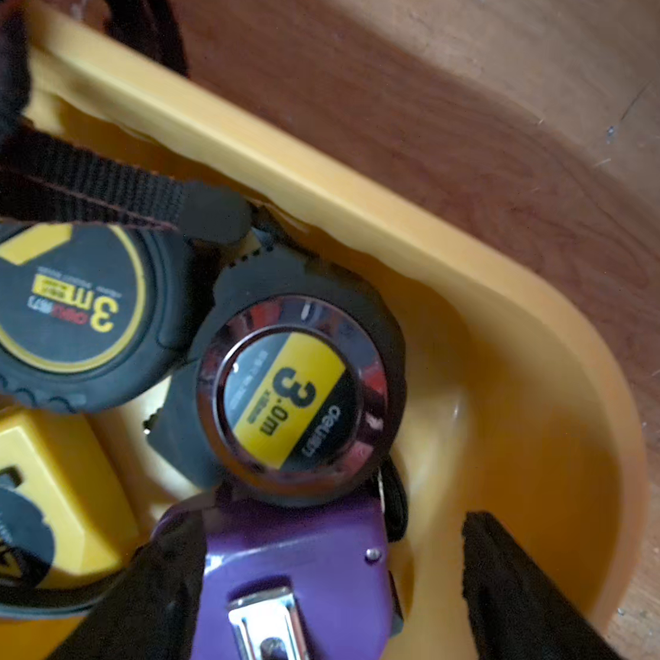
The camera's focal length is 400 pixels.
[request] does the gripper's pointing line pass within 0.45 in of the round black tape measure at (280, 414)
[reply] No
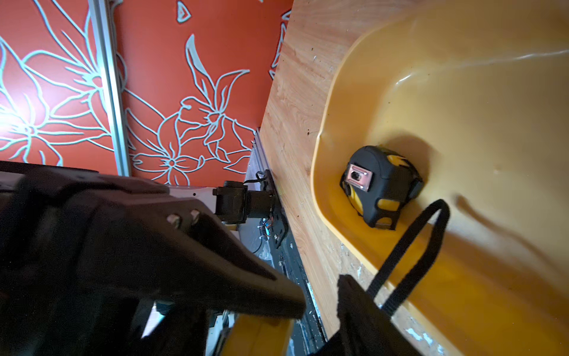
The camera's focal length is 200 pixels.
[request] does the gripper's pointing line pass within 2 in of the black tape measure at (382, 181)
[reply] No
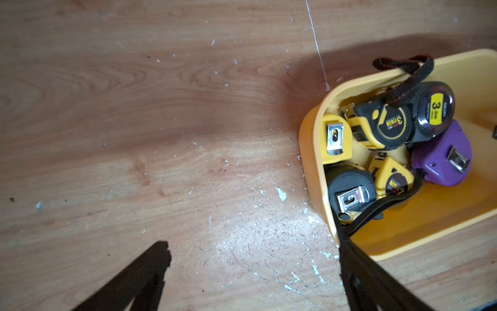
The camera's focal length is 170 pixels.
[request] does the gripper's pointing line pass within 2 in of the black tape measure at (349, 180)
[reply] No
